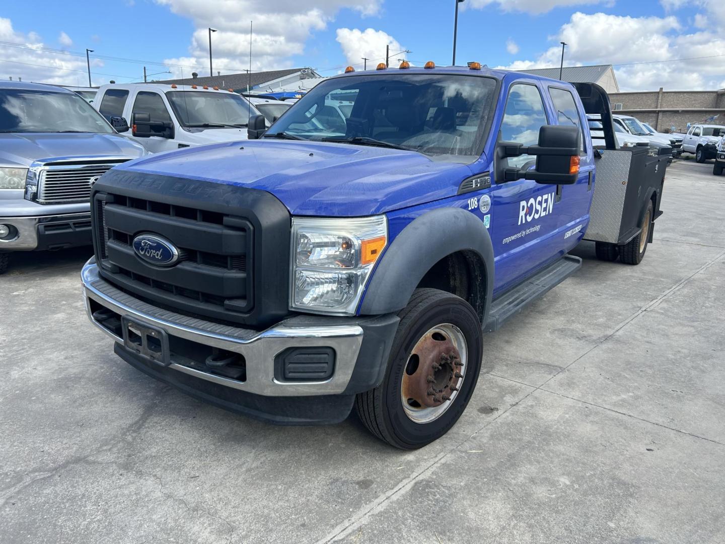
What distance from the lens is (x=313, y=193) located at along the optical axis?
240cm

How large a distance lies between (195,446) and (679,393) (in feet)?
9.62

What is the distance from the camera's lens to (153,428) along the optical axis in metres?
3.07

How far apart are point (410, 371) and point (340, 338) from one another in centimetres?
66

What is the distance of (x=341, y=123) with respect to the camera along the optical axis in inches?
147

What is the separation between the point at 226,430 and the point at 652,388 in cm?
265

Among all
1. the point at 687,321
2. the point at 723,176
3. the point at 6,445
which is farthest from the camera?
the point at 723,176

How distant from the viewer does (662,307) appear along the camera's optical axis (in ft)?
17.5

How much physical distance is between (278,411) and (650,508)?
5.51 ft

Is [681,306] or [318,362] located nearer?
[318,362]

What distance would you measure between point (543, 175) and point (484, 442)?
1.49m

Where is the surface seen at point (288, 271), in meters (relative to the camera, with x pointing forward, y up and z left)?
(2.36, 0.00, 0.30)

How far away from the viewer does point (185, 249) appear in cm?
254

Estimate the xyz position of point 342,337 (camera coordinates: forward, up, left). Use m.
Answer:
(2.32, -0.27, 0.08)

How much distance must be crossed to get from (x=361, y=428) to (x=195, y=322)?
1125 mm

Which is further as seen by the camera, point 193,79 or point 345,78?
point 193,79

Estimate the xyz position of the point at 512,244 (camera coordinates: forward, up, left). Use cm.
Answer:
(372, 18, -97)

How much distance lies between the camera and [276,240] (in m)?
2.30

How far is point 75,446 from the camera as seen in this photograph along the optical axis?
2896 millimetres

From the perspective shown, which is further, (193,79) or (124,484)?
(193,79)

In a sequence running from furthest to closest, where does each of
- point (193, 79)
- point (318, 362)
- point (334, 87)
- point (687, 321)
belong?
point (193, 79)
point (687, 321)
point (334, 87)
point (318, 362)

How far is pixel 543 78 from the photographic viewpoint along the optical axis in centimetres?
446

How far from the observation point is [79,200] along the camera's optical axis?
567 centimetres
